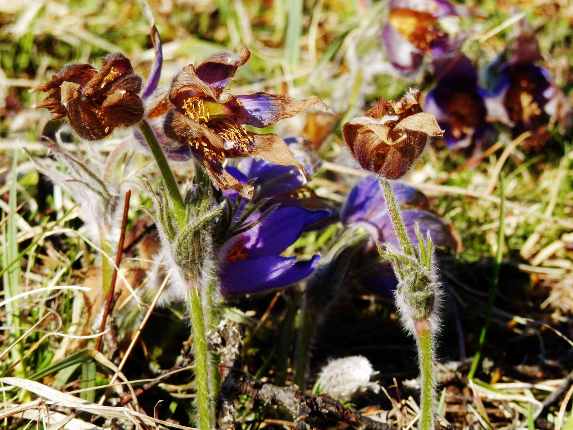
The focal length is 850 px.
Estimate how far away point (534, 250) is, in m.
0.331
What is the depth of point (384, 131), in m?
0.198
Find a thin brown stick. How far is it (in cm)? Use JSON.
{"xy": [115, 270], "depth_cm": 24.7}
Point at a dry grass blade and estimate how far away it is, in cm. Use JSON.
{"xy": [137, 334], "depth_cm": 24.6}
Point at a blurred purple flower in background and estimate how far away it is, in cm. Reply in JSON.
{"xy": [382, 228], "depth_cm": 26.0}
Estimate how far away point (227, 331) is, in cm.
23.7
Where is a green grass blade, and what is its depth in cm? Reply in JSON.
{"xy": [12, 274], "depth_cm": 26.9}
